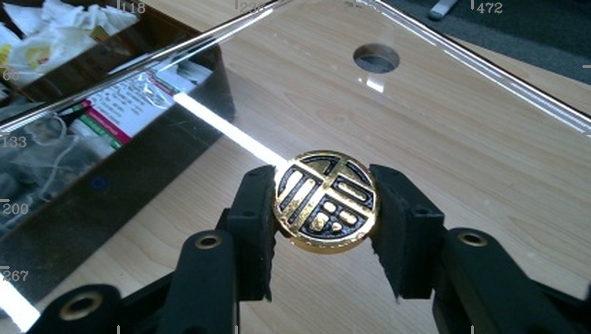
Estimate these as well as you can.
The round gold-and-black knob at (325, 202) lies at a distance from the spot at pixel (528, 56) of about 167 cm.
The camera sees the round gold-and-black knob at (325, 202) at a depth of 9 cm.
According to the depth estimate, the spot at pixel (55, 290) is 21 cm from the camera.
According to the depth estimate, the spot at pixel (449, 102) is 29 cm from the camera.
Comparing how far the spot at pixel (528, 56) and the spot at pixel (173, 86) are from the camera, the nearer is the spot at pixel (173, 86).
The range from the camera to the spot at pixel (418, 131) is 27 cm.
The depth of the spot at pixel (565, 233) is 22 cm.
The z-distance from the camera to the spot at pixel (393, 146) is 27 cm.
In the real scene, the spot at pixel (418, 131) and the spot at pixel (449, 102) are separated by 5 cm, point to point.
